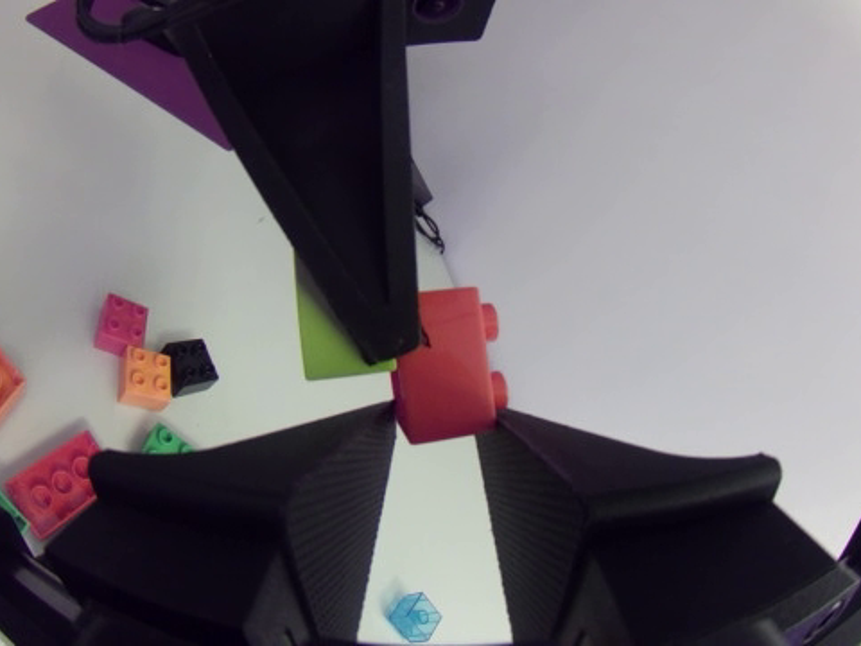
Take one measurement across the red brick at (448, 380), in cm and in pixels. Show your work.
Physical size ≈ 3.6 cm
Edges: (436, 289), (456, 437)
Size in the image = √((456 − 436)² + (437 − 289)²) = 149 px
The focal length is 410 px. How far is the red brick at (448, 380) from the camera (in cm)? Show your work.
Distance = focal length × physical size ÷ size in the image = 410 × 3.6 ÷ 149 = 9.9 cm
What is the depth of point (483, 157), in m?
0.96
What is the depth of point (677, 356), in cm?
57.2
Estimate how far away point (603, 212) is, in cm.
72.9
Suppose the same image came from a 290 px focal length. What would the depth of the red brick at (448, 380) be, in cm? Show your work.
Distance = focal length × physical size ÷ size in the image = 290 × 3.6 ÷ 149 = 7.0 cm
